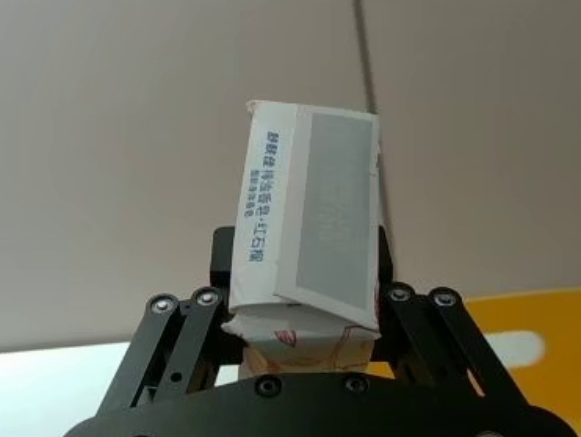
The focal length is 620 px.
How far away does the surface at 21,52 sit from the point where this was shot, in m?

0.475 metres

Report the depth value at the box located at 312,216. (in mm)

151 millimetres

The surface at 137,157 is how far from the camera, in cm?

50.9 centimetres

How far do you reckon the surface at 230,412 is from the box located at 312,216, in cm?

5.2 centimetres

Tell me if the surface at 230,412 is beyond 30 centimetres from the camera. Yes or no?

No

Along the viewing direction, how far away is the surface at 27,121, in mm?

500 millimetres

